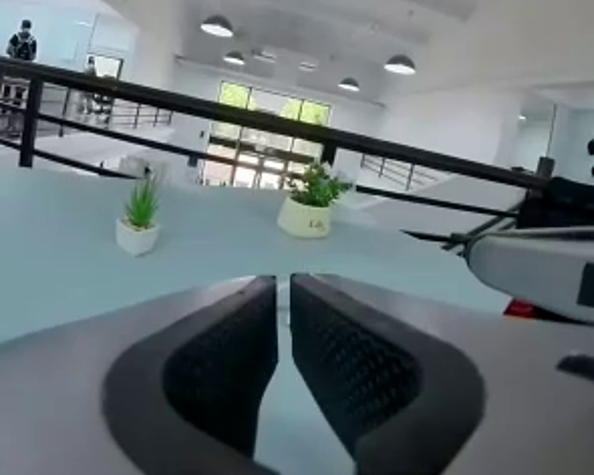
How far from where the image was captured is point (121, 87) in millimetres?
1027

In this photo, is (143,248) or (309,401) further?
(143,248)

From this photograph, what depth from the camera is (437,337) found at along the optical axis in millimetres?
77

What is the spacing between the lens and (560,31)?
9.288ft

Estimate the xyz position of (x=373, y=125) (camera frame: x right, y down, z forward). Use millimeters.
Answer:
(1738, -2399, 6364)

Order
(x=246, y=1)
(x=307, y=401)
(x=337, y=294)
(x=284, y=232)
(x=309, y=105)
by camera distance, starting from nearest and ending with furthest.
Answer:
1. (x=337, y=294)
2. (x=307, y=401)
3. (x=284, y=232)
4. (x=246, y=1)
5. (x=309, y=105)

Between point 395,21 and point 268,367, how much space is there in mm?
5857

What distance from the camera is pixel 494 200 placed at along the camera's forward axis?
274.2 centimetres

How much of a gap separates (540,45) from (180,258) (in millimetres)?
5260

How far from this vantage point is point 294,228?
2.318 feet

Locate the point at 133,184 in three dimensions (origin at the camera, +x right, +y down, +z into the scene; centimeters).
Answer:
(-41.2, -11.6, 71.3)

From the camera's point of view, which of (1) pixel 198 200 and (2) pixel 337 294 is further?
(1) pixel 198 200

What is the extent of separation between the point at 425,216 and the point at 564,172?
360.6 centimetres

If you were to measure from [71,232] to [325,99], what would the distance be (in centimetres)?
643.5

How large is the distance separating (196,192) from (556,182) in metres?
1.64

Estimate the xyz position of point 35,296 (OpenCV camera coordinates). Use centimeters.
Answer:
(-29.0, 8.9, 29.7)

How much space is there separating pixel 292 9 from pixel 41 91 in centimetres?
467.6

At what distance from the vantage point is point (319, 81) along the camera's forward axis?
5892mm

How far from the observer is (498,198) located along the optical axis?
275.3 centimetres

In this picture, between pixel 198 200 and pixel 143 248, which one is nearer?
pixel 143 248

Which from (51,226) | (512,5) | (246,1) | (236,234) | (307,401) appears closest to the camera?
(307,401)

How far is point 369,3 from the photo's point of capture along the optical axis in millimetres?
3916

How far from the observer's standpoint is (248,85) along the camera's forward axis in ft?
18.89
